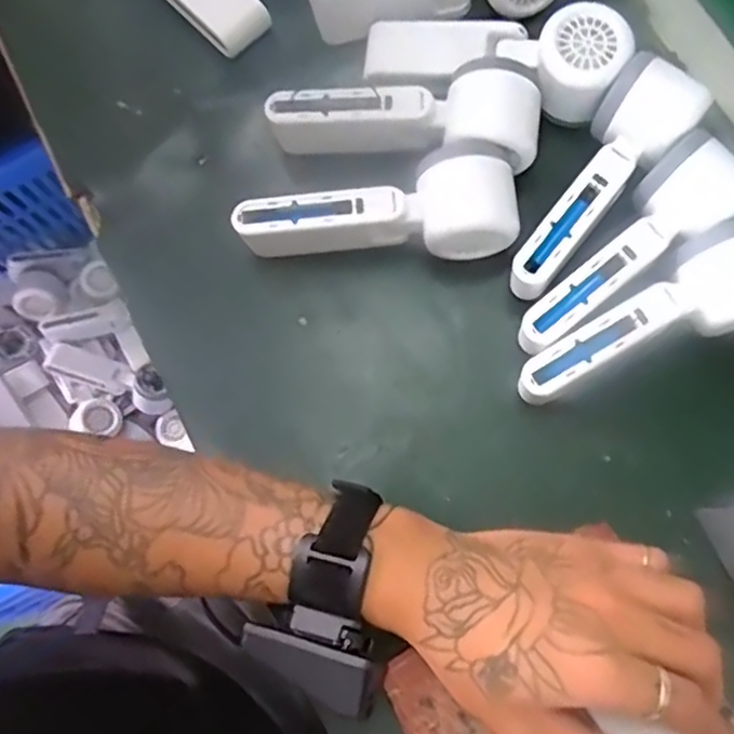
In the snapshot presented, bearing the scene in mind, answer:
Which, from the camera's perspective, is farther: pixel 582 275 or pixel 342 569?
pixel 582 275

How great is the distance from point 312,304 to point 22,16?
0.30m

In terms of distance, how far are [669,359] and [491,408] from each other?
112 mm

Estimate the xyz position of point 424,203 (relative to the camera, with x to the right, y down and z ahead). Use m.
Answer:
(0.035, -0.097, 0.400)

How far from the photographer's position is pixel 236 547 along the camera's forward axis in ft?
1.09

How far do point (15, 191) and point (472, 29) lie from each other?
2.133 feet

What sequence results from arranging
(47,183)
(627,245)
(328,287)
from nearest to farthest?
(627,245), (328,287), (47,183)

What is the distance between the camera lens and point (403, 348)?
16.60 inches

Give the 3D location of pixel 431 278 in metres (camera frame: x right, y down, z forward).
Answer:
(0.042, -0.056, 0.428)

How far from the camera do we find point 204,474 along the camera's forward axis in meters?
0.35

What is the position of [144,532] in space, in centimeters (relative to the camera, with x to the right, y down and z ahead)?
(-10.5, 7.9, 33.6)

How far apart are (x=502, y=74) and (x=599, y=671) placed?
33.3cm

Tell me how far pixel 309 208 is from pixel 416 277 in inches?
3.10

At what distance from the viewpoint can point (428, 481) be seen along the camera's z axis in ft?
1.34

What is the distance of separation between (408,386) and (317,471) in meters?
0.07

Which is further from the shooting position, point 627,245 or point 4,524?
point 627,245

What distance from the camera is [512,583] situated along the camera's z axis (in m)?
0.31

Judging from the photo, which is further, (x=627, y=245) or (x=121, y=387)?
(x=121, y=387)

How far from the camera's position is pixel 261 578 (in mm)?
331

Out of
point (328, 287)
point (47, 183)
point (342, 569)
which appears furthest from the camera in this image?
point (47, 183)

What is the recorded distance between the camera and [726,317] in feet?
1.23

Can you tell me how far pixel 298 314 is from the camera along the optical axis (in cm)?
43.4

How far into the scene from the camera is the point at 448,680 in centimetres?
30.9
